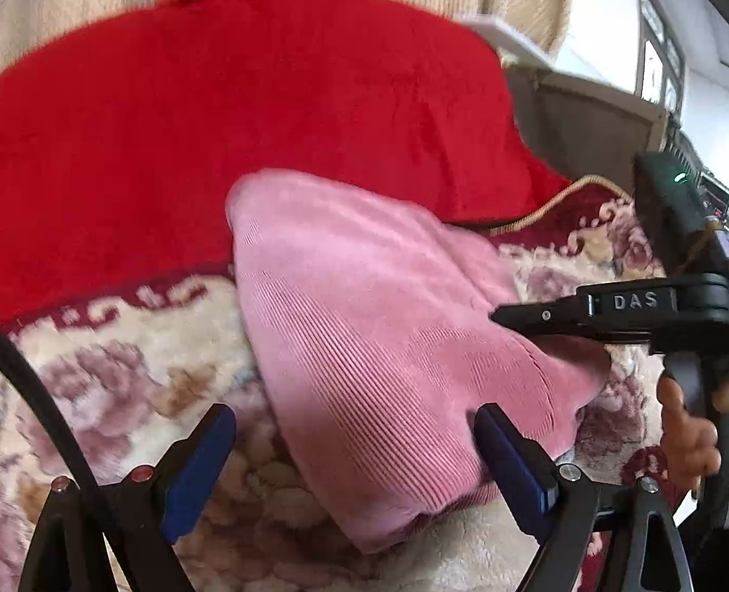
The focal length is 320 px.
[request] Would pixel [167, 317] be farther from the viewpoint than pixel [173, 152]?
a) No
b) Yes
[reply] a
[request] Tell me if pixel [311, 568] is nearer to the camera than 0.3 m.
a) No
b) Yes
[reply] b
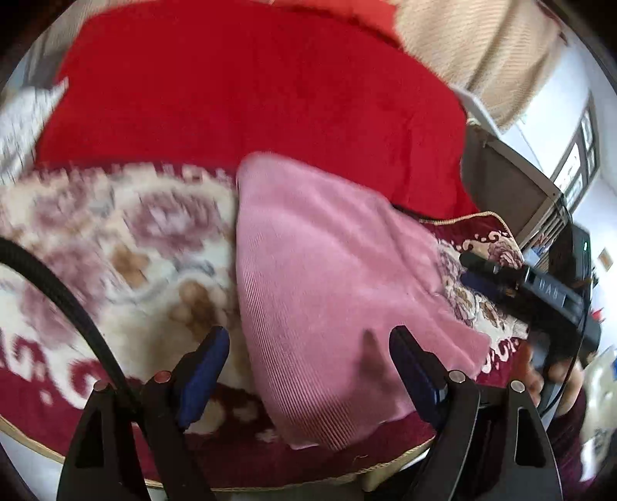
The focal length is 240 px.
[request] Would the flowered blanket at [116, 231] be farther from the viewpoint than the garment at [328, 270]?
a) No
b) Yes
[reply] b
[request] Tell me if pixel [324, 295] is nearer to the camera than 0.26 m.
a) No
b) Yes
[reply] b
